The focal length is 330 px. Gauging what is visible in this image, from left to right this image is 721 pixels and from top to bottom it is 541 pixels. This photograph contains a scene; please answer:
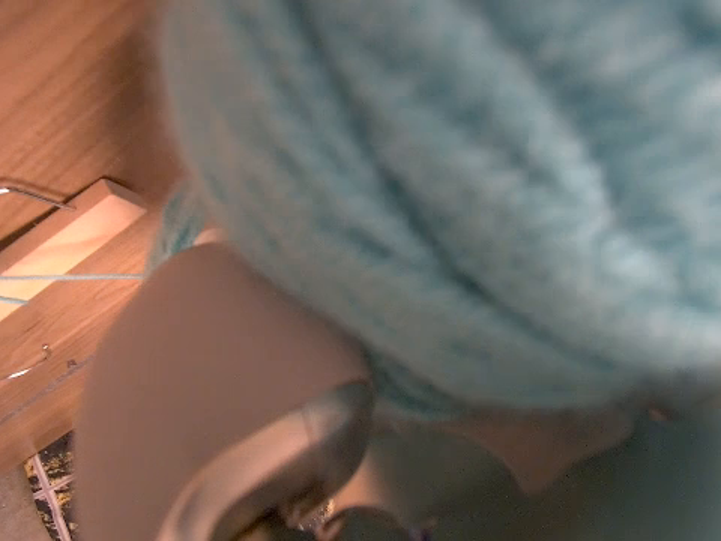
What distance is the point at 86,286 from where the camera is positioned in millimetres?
316

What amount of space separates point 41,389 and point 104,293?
0.244 m

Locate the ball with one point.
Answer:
(530,196)

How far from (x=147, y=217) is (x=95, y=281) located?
3.58 inches

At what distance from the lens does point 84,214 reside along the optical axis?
0.234 m

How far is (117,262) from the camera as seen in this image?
307 mm

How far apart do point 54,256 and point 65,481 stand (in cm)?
92.6

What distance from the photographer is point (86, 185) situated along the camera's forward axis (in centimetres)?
22.0

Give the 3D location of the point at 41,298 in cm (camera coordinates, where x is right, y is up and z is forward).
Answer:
(-24.6, -2.1, 29.5)

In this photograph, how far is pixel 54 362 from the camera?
421 mm

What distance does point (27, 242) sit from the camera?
0.233m

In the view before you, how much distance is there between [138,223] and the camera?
0.904 feet

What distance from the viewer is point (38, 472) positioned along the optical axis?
2.826 feet

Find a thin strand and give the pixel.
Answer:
(33,278)

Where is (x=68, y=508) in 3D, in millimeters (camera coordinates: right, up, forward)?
(-684, -521, 876)
